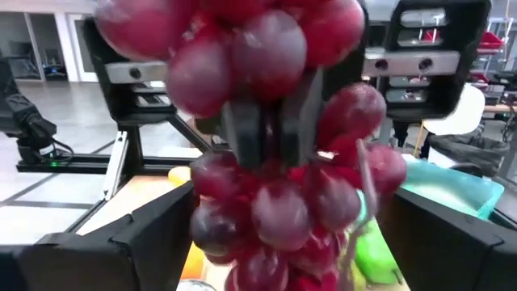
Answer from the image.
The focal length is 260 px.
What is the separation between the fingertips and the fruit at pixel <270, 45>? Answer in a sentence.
The distance separating the fruit at pixel <270, 45> from the fingertips is 65 millimeters.
